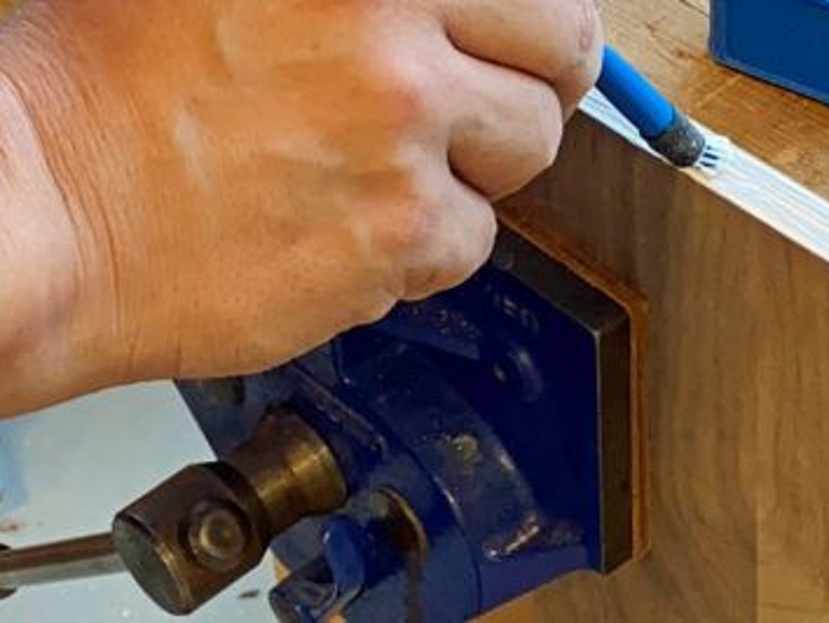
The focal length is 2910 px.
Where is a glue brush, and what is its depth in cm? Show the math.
Position in the image: (656, 115)
Endpoints: (605, 66), (713, 169)
Size in the image = sqrt((713 - 605)**2 + (169 - 66)**2) = 149 px
Actual size ~ 3.1 cm
Depth = focal length * actual size / size in the image = 2910 * 3.1 / 149 = 60.5 cm
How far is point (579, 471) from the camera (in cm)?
66.6
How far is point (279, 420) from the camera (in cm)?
68.5
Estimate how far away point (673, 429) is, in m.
0.662
